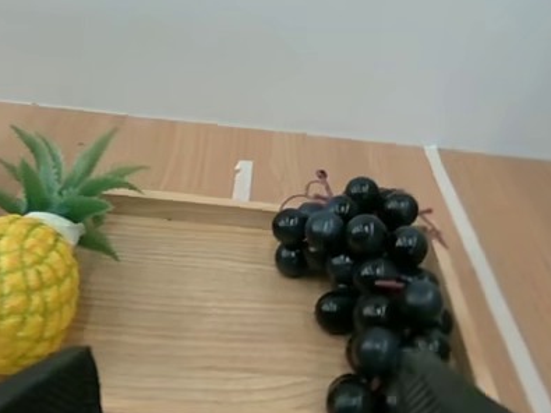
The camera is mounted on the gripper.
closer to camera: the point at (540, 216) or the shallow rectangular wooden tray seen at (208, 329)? The shallow rectangular wooden tray seen at (208, 329) is nearer.
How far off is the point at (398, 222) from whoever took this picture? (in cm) Close to 29.6 cm.
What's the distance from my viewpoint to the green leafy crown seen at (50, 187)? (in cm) The depth is 27.6 cm.
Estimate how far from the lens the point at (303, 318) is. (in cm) 28.7 cm from the camera.
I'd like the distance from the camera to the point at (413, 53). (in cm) Depth: 44.4 cm.
